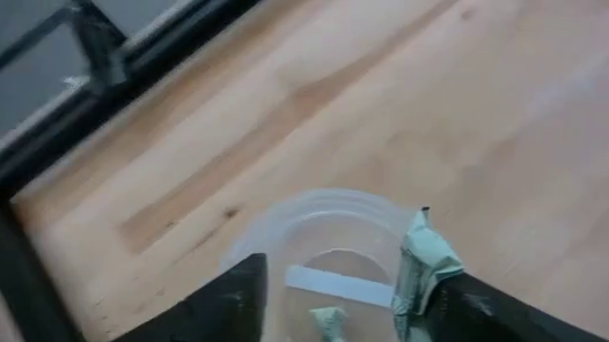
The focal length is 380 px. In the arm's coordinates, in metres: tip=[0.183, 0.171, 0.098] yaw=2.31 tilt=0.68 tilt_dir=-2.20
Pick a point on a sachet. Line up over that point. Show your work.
Sachet: at (420, 289)
Going straight down, the gripper lands at: (364, 303)
Gap right in the image ≈ 0.020 m
Gap up in the image ≈ -0.005 m, after correcting for the viewing angle (in raw pixels, the point is above the landing spot)
Image right, in the arm's axes = (cos(yaw), sin(yaw)) = (cos(2.31), sin(2.31)) = (-0.674, 0.739)
Image up, in the arm's axes = (-sin(yaw), cos(yaw)) = (-0.739, -0.674)
Move = gap right × image right + gap up × image up = 0.020 × (-0.674, 0.739) + (-0.005) × (-0.739, -0.674) = (-0.010, 0.018) m
Target = tip + move = (0.183, 0.171) + (-0.010, 0.018) = (0.173, 0.189) m
Length of the move = √((-0.010)² + 0.018²) = 0.021 m
Lined up before moving (within 0.02 m)? 0.021 ≥ 0.02, so no
